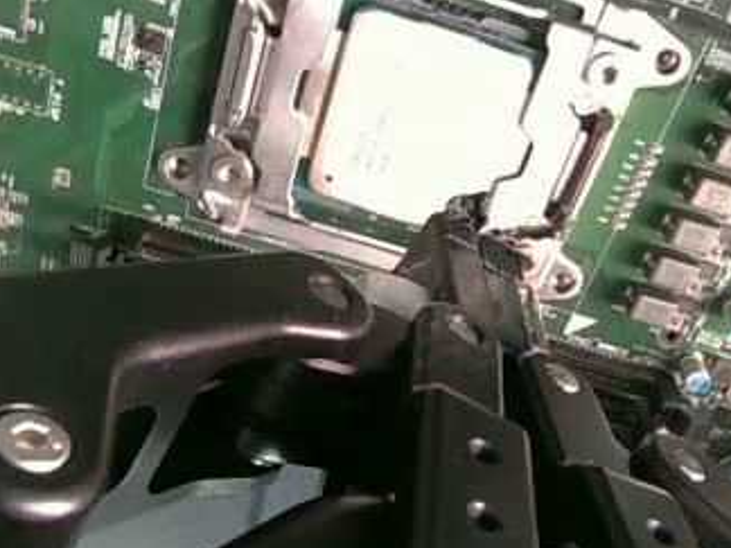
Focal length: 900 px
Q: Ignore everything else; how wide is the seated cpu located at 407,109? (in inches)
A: roughly 1.7 inches
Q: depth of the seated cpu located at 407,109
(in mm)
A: Estimated at 186 millimetres.
